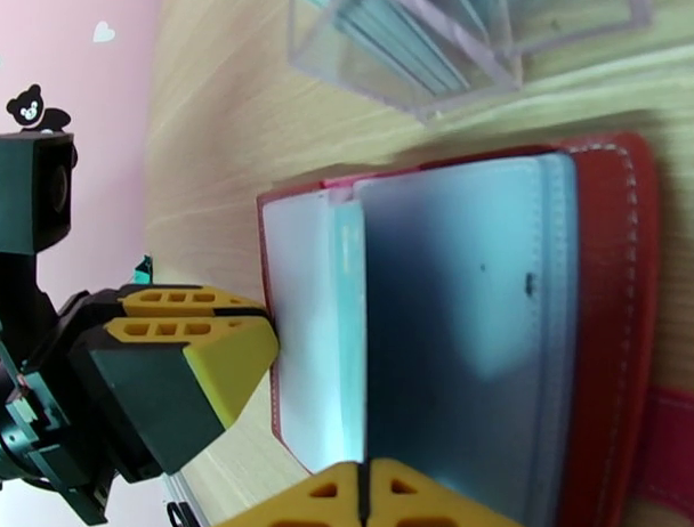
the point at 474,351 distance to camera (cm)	9.1
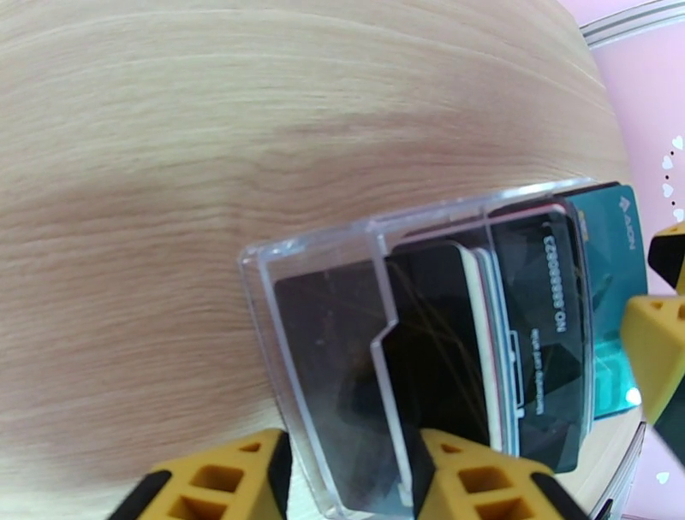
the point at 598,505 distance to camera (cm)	31.3
